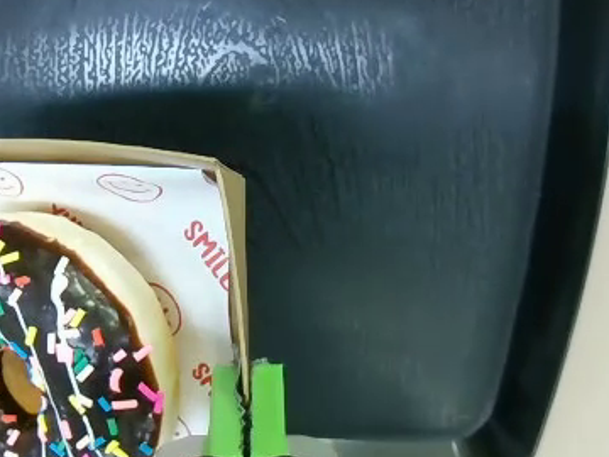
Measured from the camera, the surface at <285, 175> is 25.7 centimetres away.
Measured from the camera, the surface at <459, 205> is 26.5 centimetres away.
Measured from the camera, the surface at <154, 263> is 14.5 centimetres away.
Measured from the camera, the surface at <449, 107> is 25.1 centimetres away.
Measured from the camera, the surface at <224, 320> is 14.9 centimetres away.
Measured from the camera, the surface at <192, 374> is 15.2 centimetres away.
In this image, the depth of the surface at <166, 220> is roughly 14.2 centimetres.
